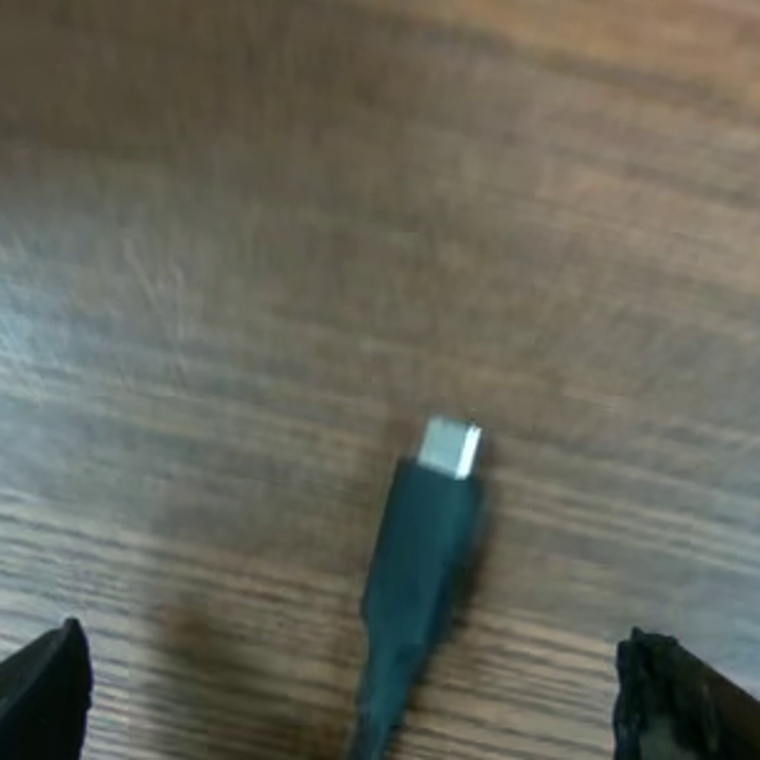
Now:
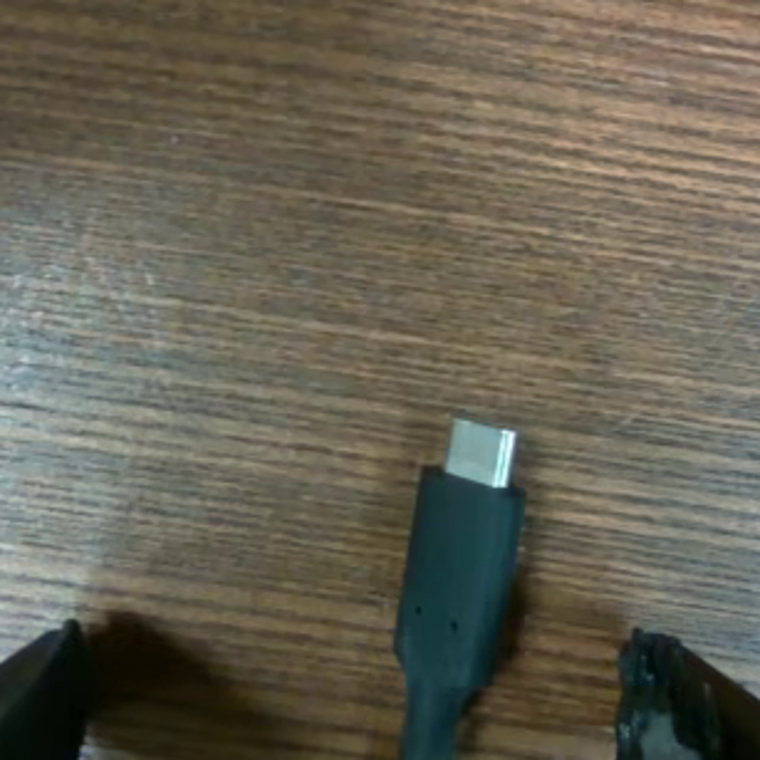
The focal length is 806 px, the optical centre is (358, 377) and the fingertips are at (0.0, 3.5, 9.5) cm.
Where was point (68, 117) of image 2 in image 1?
[125, 135]
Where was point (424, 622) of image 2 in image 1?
[388, 592]
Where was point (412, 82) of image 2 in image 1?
[418, 136]
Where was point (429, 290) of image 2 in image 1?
[418, 310]
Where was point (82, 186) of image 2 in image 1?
[131, 194]
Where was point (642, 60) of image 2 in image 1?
[609, 138]
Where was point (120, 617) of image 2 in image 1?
[121, 568]
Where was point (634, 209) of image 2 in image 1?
[594, 258]
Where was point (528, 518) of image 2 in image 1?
[483, 511]
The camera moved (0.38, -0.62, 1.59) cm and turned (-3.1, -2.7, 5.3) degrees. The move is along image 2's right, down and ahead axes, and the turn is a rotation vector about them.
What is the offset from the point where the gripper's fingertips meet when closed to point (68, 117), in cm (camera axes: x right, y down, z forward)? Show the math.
Match in image 1: (125, 135)
Lens distortion: small
Without the rotation = (125, 135) rotated by (3.1, 2.7, -5.3) degrees = (139, 111)
Parallax in x = 139 − 68 = 71 px
Pixels from centre = 139 − 358 = -219 px
Depth = (focal length × move right − pixels from centre × move ahead) ÷ parallax = (806 × 0.38 − (-219) × 1.59) ÷ 71 = (306.28 − (-348.21)) ÷ 71 = 654.49 ÷ 71 = 9.2 cm
Right of the camera = (x − centre x) × depth ÷ focal length = (68 − 358) × 9.2 ÷ 806 = -3.3 cm
Down from the camera = (y − centre y) × depth ÷ focal length = (117 − 377) × 9.2 ÷ 806 = -3.0 cm
From the fingertips = (right, down, depth) − fingertips = (-3.3, -3.0, 9.2) − (0.0, 3.5, 9.5) = (-3.3, -6.5, -0.3) cm
Between the fingers? no
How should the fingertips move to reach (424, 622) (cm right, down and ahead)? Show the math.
Match in image 1: (388, 592)
Lens distortion: small
Without the rotation = (388, 592) rotated by (3.1, 2.7, -5.3) degrees = (443, 541)
Parallax in y = 541 − 622 = -81 px
Pixels from centre = 541 − 377 = 164 px
Depth = (focal length × move down − pixels from centre × move ahead) ÷ parallax = (806 × (-0.62) − 164 × 1.59) ÷ (-81) = (-499.72 − 260.76) ÷ (-81) = -760.48 ÷ (-81) = 9.4 cm
Right of the camera = (x − centre x) × depth ÷ focal length = (424 − 358) × 9.4 ÷ 806 = 0.8 cm
Down from the camera = (y − centre y) × depth ÷ focal length = (622 − 377) × 9.4 ÷ 806 = 2.9 cm
From the fingertips = (right, down, depth) − fingertips = (0.8, 2.9, 9.4) − (0.0, 3.5, 9.5) = (0.8, -0.6, -0.1) cm
Between the fingers? yes
